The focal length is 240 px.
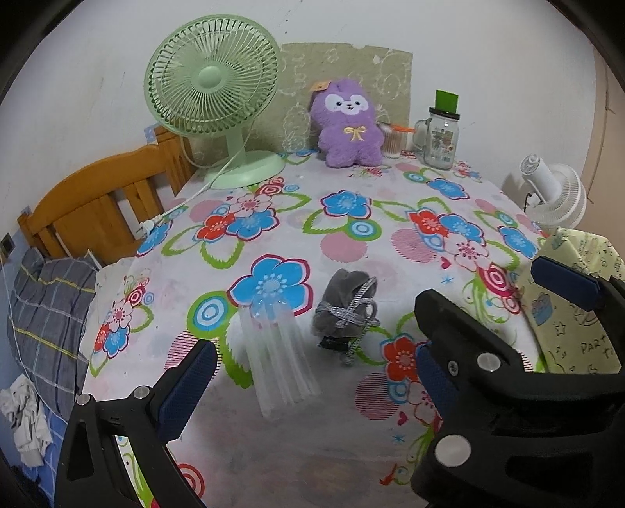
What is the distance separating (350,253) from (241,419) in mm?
200

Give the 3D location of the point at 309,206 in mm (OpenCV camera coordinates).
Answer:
(-9, -99, 345)

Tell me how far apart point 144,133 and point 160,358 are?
586 millimetres

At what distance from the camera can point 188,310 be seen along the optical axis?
0.713 feet

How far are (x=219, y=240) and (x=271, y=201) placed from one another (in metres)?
0.113

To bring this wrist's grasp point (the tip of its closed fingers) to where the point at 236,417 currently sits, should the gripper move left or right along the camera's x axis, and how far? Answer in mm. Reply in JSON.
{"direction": "left", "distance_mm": 58}

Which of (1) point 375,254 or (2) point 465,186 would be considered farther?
(2) point 465,186

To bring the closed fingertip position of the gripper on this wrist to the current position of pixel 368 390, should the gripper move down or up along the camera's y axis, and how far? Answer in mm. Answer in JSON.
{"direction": "down", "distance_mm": 53}

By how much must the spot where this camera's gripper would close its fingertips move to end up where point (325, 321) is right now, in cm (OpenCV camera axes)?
(0.8, -0.1, 3.7)

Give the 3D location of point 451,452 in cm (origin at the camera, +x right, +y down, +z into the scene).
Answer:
(2.7, 3.5, 3.2)

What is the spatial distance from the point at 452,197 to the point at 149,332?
0.486 meters

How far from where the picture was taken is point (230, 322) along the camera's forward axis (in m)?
0.209

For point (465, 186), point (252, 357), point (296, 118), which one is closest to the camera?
point (252, 357)

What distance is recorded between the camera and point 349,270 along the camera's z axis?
0.819 ft

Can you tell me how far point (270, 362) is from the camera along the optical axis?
182 millimetres

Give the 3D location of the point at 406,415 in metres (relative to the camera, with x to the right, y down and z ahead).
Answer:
(0.066, 0.104, 0.145)

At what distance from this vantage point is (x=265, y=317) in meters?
0.211

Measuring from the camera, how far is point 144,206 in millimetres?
543

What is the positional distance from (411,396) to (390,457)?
0.166ft

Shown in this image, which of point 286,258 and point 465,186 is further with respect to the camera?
point 465,186

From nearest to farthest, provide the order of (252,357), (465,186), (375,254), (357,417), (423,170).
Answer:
1. (357,417)
2. (252,357)
3. (375,254)
4. (465,186)
5. (423,170)

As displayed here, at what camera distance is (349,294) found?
0.543ft

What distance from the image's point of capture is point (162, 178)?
51.9 cm

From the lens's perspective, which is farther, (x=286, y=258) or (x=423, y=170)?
(x=423, y=170)

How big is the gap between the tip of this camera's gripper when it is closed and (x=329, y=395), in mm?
64

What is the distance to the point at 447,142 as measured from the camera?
413 mm

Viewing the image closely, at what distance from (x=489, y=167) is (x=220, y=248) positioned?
838 millimetres
